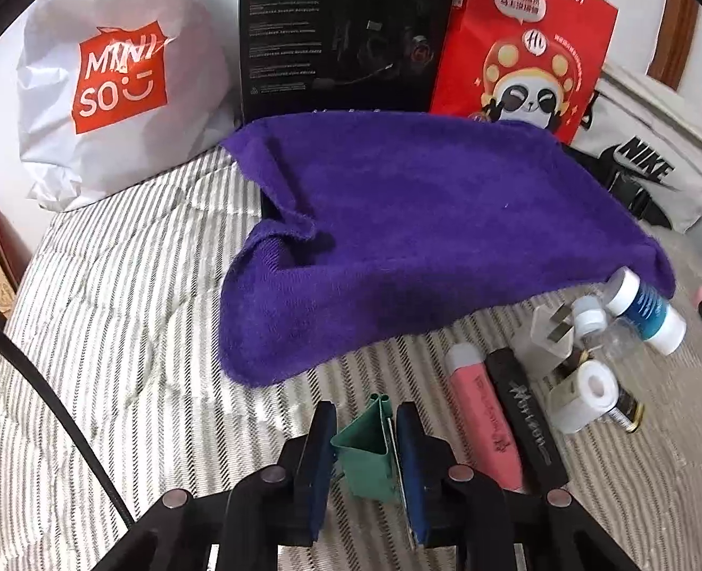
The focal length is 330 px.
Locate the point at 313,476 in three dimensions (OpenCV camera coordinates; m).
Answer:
(-0.010, 0.047, 0.071)

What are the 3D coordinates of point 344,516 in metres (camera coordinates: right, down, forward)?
(-0.004, 0.093, 0.109)

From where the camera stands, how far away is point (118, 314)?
0.555 ft

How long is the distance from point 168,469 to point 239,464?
0.118ft

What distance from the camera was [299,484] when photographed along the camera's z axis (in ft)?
0.225

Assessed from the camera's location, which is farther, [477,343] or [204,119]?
[204,119]

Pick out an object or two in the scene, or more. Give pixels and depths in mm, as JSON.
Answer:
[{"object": "white plug adapter", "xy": [549, 334], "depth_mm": 142}, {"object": "purple terry towel", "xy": [424, 236], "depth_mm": 216}, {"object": "green metal binder clip", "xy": [368, 454], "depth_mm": 95}, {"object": "pink tube", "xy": [482, 422], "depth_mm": 129}, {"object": "white tape roll", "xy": [584, 396], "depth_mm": 119}, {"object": "black flat bar", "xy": [525, 422], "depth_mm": 129}]

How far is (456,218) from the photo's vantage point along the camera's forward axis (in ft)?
0.767

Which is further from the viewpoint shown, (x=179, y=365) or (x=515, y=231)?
(x=515, y=231)

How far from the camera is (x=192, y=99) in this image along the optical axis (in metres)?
0.235

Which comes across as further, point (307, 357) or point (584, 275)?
point (584, 275)

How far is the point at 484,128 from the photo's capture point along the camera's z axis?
31.0cm

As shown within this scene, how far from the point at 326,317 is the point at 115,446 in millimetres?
128

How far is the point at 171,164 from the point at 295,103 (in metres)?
0.138

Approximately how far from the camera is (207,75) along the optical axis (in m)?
0.235

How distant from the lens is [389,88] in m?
0.308

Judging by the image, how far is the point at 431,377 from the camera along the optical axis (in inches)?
6.06

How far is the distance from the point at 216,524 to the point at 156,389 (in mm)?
107
